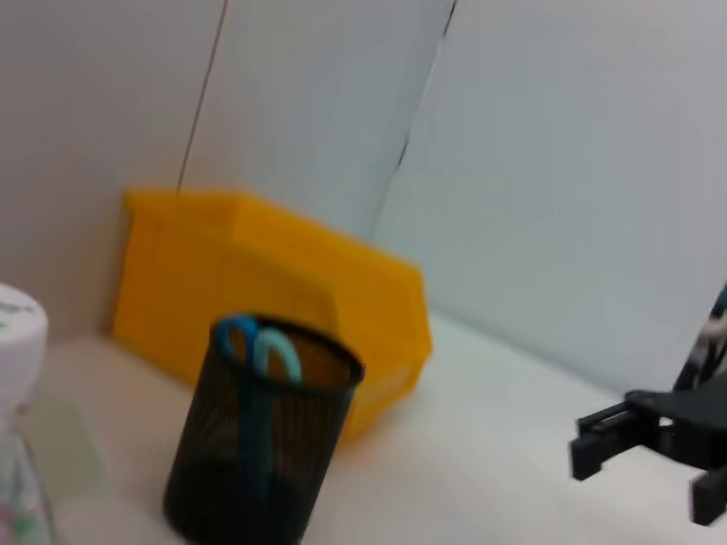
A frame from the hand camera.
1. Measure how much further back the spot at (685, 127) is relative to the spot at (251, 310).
0.286 m
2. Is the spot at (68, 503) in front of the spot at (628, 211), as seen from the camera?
yes
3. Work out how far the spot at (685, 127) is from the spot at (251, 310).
0.540 m
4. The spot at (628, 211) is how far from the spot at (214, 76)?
0.489 m
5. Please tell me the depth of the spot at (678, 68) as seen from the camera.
0.741 m
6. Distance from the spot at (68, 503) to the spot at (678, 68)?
0.706 m
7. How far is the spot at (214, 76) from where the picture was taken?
0.525 m
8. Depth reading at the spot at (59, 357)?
0.503 m
